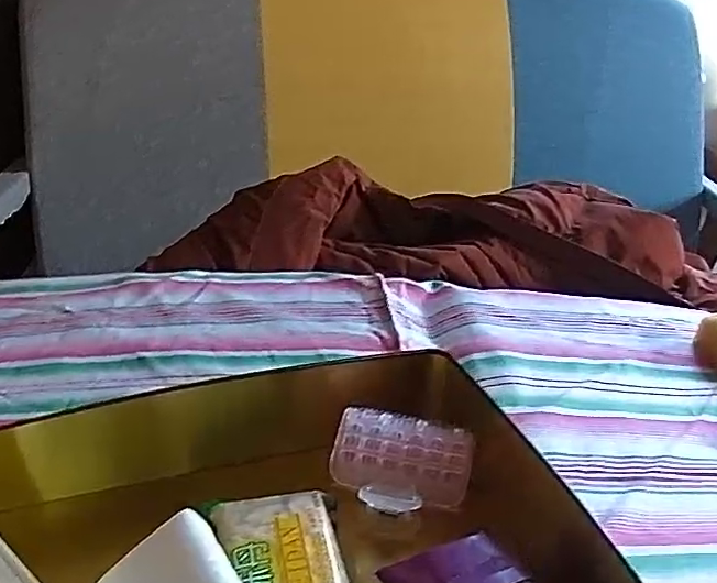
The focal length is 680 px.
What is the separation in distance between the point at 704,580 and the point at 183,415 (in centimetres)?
27.7

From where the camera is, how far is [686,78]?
1.07m

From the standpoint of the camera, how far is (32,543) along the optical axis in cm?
27.8

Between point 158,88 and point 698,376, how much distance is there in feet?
2.76

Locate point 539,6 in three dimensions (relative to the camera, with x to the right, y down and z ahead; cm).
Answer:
(30.8, -48.3, 102.2)

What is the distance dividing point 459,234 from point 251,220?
0.21m

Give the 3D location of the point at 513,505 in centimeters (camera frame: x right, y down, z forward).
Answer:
(7.1, 9.0, 28.5)

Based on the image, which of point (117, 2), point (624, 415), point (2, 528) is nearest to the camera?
point (2, 528)

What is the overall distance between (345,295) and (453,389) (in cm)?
20.7

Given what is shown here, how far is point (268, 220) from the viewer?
0.66 metres

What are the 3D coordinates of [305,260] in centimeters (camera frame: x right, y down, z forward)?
(-5.0, -3.0, 65.0)

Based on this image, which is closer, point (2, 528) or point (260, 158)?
point (2, 528)

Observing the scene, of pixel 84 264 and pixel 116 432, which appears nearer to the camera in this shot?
pixel 116 432

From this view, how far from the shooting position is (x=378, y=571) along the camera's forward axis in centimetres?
25.8

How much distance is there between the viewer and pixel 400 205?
70.5 cm

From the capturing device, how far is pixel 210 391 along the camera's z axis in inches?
12.62

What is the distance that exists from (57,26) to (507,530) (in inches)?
39.90

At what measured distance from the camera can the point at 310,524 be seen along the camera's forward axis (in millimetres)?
274

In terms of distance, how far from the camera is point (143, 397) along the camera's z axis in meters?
0.31

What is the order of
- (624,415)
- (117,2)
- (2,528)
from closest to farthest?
(2,528) < (624,415) < (117,2)

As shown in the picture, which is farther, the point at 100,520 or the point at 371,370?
the point at 371,370

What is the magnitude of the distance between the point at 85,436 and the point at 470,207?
19.16 inches

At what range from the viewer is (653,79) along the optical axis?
1059 mm
